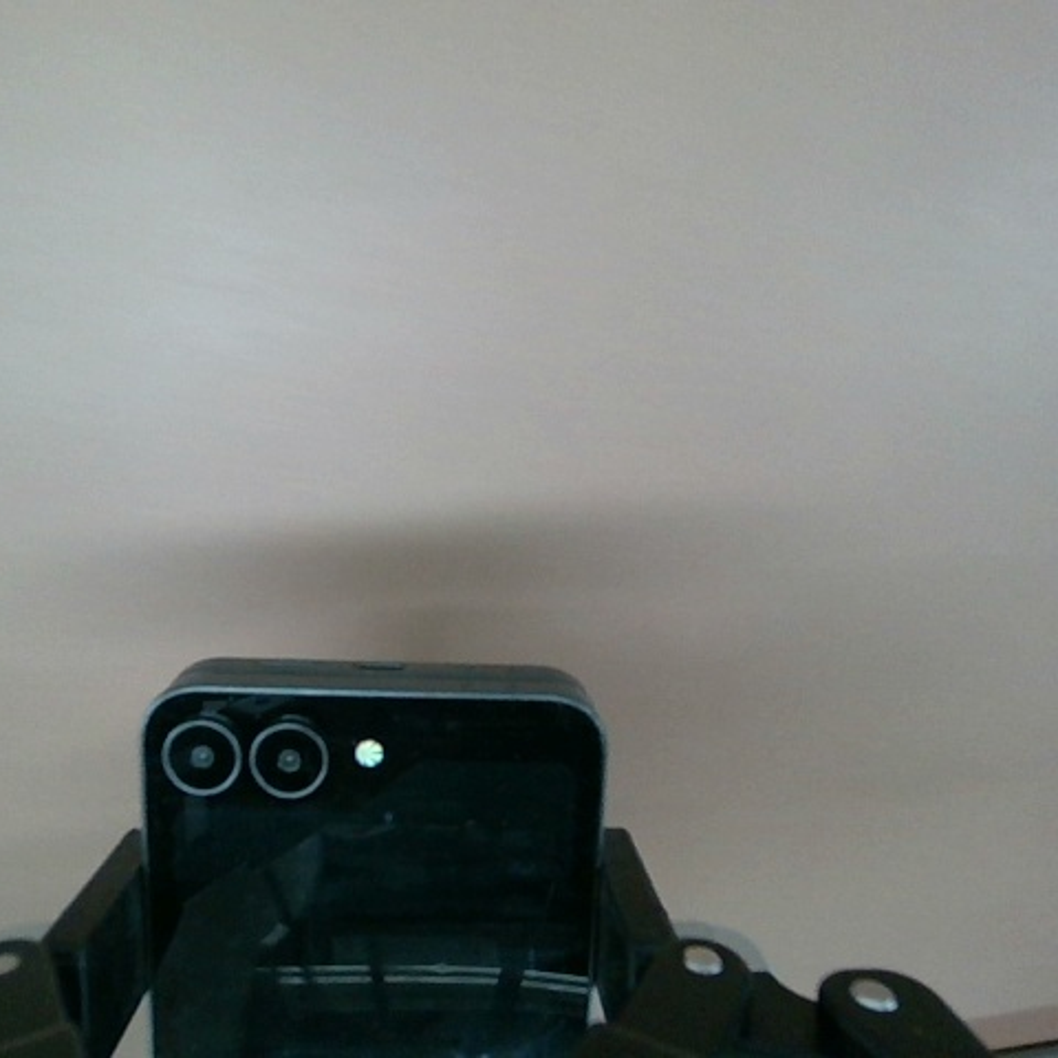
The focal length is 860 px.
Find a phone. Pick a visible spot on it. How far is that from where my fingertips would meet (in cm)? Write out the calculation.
Where the fingertips would meet: pixel (376, 861), depth ≈ 16.4 cm
Phone: pixel (371, 832), depth ≈ 13.9 cm
Ahead = object depth - fingertip depth = 13.9 - 16.4 = -2.5 cm
Right of the fingertips ≈ 0.1 cm
Down from the fingertips ≈ -1.4 cm
Distance = sqrt(ahead^2 + right^2 + down^2) = sqrt((-2.5)^2 + 0.1^2 + (-1.4)^2) = 2.9 cm
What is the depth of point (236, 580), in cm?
28.8
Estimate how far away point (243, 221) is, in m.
0.271
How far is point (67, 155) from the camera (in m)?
0.262
